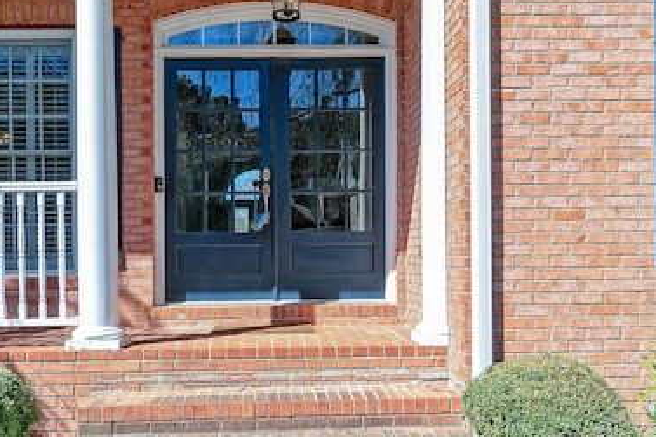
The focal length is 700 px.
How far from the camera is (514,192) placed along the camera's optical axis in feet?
14.9

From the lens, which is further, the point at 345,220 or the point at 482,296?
the point at 345,220

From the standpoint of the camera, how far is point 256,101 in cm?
613

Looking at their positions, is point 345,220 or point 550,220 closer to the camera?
point 550,220

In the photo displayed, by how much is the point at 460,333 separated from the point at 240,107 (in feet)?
9.20

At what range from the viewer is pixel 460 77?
15.0 ft

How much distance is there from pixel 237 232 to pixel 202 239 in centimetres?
31

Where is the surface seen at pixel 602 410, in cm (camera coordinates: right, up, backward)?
(137, -97, -370)

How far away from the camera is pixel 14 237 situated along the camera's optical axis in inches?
226

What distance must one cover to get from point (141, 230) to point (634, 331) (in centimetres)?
368

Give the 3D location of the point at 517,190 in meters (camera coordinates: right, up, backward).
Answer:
(1.16, 0.17, -4.55)

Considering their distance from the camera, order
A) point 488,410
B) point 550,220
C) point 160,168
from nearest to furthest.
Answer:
point 488,410 < point 550,220 < point 160,168

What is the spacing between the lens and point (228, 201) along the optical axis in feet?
20.0

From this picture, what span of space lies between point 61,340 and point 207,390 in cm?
111

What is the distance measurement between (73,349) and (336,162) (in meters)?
2.85

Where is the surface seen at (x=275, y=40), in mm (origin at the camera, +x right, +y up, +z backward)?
(-458, 1513, -6072)

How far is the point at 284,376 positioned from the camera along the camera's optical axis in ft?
15.0

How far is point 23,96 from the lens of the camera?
19.0 feet

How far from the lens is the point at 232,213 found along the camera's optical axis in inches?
240

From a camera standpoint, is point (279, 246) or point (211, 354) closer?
point (211, 354)

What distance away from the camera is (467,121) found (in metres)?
4.51

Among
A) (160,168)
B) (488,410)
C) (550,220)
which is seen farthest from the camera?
(160,168)

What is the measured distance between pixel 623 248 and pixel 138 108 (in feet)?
12.3
